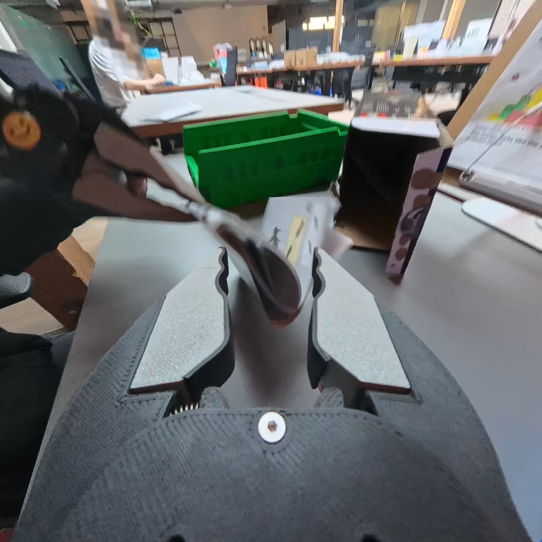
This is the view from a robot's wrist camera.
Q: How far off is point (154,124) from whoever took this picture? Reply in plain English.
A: The camera is 65.0 cm from point (154,124).
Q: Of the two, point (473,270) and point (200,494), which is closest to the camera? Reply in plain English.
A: The nearer one is point (200,494).
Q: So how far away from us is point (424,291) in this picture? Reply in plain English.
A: About 25.3 cm.
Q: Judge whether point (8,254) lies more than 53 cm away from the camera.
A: no
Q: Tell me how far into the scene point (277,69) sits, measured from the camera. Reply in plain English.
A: Somewhere near 312.2 cm.
